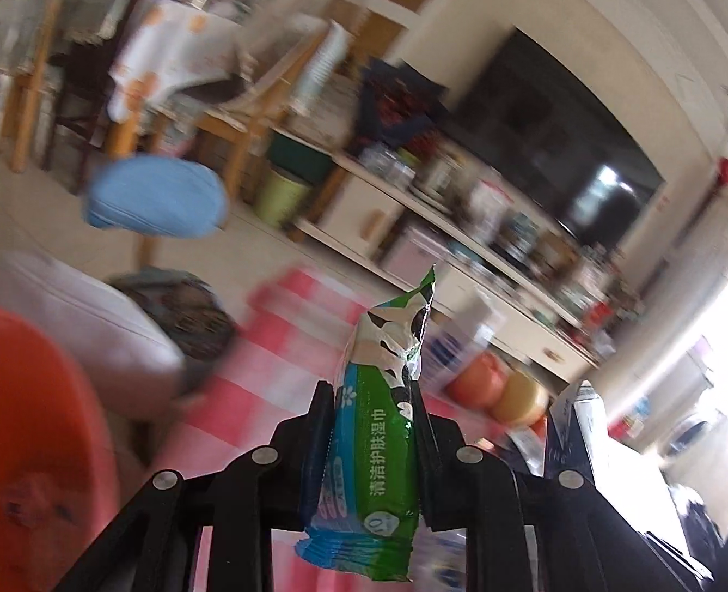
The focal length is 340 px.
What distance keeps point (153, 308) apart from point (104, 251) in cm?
61.5

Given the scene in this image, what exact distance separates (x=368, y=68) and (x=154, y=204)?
3.775 ft

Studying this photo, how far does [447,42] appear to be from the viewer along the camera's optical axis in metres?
1.216

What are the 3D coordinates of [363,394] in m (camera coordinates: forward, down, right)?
(0.098, 0.030, 0.000)

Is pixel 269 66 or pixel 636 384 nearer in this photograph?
pixel 269 66

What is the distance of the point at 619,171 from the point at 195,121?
202.0cm

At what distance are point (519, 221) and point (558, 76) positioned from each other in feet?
2.661

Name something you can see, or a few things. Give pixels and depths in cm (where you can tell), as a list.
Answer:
- green wipes pack (375,465): 8.0 cm
- orange tub (5,437)

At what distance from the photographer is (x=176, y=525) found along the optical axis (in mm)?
50

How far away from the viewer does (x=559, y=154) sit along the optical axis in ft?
4.458

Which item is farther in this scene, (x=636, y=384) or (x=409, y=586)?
(x=636, y=384)

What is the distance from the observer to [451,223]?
1.375 m

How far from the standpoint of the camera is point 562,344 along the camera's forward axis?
1.567 m

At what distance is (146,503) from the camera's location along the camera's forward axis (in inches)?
2.07

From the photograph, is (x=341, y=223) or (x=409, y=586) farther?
(x=341, y=223)

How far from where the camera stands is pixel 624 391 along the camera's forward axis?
1477mm

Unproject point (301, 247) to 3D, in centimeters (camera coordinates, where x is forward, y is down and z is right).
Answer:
(148.8, -22.0, -28.0)

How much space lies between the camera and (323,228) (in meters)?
1.429
